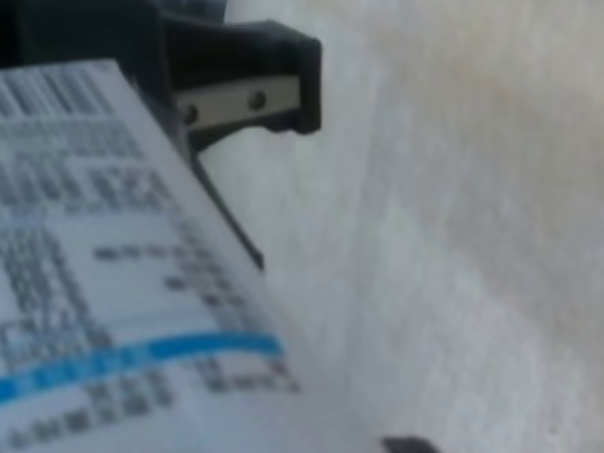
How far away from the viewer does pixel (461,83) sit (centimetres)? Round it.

34

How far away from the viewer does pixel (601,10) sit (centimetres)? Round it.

28

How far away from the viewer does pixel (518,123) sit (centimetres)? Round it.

31

